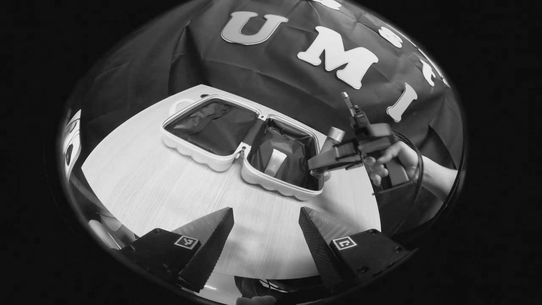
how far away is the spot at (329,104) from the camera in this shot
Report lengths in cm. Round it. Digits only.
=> 56
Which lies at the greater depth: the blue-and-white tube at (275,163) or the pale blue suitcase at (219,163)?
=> blue-and-white tube
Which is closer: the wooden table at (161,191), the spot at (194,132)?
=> wooden table at (161,191)
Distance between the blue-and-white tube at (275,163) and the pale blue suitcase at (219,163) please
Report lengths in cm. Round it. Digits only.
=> 15
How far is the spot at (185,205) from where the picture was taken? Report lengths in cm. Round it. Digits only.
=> 20
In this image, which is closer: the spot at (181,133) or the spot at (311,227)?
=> spot at (311,227)
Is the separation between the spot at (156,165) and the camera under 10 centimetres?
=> no
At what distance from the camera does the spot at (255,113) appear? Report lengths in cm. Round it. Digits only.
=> 48
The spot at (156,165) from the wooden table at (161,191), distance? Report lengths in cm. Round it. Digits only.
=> 7
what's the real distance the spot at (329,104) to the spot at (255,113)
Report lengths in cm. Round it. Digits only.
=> 35
